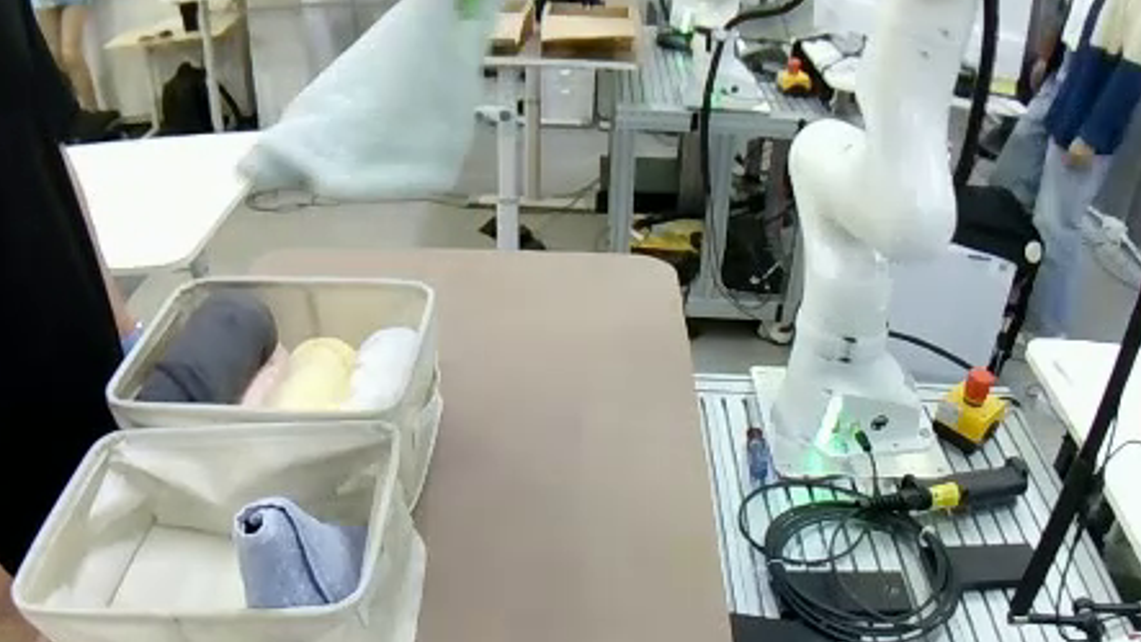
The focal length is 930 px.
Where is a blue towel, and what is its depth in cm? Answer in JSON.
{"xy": [302, 560], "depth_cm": 59.6}
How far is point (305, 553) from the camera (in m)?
0.607
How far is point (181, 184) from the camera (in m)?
1.534
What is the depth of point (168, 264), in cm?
129.3
